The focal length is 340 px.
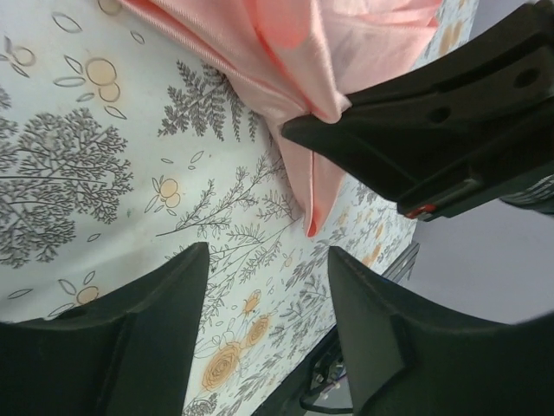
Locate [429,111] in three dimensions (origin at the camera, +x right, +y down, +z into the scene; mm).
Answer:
(73, -46, 155)

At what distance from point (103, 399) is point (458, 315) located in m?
0.075

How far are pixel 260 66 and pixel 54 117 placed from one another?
0.293ft

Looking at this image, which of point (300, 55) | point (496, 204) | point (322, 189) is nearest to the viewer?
point (300, 55)

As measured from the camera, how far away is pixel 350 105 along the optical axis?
0.177 metres

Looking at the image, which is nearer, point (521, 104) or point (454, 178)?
point (521, 104)

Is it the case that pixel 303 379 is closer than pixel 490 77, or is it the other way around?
pixel 490 77

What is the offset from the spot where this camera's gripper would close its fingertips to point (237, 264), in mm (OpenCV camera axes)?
(-21, 19, 86)

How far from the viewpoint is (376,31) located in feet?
0.772

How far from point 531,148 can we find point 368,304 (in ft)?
0.399

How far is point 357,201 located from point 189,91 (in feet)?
0.828

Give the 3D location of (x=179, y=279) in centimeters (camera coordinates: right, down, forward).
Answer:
(-2.7, 2.1, 10.3)

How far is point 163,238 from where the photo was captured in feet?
0.576

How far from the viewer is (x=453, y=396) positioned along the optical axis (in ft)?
0.176

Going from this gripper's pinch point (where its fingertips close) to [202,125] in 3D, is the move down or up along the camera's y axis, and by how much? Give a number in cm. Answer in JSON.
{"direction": "up", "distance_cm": 6.1}

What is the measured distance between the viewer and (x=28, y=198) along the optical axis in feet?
0.396

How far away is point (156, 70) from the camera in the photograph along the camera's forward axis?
0.142 metres

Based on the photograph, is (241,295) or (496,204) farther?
(496,204)

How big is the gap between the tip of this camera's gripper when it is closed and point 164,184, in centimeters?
6.1

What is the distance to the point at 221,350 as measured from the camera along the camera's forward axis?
0.838 feet

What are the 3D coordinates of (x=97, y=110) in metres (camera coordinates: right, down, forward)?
(-0.066, -0.039, 0.129)

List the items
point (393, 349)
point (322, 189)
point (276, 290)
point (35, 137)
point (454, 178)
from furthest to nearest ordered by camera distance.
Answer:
1. point (276, 290)
2. point (322, 189)
3. point (454, 178)
4. point (35, 137)
5. point (393, 349)

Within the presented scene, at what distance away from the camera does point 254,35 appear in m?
0.149

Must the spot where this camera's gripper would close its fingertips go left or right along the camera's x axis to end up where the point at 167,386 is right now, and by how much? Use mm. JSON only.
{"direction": "left", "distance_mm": 27}

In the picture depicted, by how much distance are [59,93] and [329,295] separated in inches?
13.60

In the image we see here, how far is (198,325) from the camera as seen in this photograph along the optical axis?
0.129 m

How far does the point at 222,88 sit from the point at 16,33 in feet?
0.287
